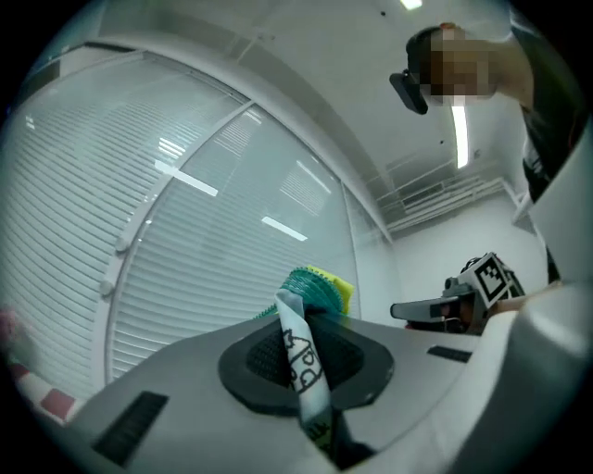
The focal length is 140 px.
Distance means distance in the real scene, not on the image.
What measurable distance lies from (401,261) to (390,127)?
8.082ft

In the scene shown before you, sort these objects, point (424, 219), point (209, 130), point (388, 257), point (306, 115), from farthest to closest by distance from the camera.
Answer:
1. point (424, 219)
2. point (388, 257)
3. point (306, 115)
4. point (209, 130)

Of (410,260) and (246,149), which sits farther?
(410,260)

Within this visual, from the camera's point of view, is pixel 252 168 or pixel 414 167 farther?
pixel 414 167

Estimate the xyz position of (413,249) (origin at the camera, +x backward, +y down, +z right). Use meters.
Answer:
(-2.402, 0.216, 2.380)

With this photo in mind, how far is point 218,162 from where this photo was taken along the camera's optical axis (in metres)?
0.458

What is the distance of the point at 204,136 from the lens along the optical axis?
422 millimetres

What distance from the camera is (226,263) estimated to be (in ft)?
1.241

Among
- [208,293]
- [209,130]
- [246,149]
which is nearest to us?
[208,293]

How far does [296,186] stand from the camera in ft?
2.534

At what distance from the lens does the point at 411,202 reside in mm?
2226

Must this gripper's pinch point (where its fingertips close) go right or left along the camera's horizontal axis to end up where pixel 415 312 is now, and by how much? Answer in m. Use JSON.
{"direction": "right", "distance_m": 0.158}

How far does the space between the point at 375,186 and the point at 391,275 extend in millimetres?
1738

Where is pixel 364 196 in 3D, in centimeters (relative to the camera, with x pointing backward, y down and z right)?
(-194.0, -63.7, 99.8)

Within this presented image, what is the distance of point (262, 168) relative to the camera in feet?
2.036

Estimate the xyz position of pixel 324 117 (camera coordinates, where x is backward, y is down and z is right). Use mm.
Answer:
(-1592, -1730, 377)

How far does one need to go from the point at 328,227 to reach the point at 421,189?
2.804 m

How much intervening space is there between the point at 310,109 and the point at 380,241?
6.947 ft

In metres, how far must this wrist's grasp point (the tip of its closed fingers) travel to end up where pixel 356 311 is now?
0.847

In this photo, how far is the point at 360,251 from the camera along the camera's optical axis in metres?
1.121

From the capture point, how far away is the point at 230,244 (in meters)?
0.406

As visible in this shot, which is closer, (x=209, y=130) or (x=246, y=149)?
(x=209, y=130)

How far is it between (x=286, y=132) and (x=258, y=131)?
0.362m

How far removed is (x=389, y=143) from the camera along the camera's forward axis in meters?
1.748

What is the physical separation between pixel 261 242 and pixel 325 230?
44.9 centimetres

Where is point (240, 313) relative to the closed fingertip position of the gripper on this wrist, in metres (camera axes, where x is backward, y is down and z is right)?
(-0.245, 0.159, -0.172)

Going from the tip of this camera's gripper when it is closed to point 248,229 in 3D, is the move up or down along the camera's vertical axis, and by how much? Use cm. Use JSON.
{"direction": "up", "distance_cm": 8.8}
